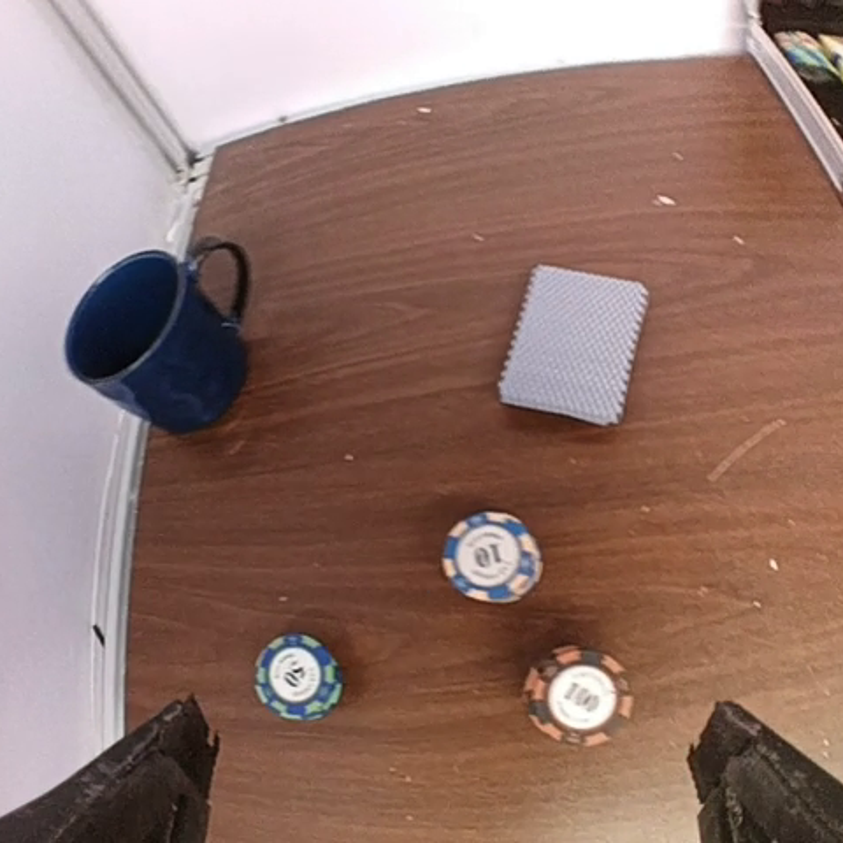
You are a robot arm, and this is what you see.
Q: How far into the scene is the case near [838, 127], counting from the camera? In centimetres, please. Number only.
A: 31.4
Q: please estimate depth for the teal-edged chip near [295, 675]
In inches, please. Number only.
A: 10.3
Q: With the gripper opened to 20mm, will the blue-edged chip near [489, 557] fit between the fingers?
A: no
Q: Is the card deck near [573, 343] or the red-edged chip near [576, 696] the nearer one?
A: red-edged chip
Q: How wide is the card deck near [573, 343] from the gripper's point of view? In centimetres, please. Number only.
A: 6.5
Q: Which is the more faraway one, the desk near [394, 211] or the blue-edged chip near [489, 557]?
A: desk
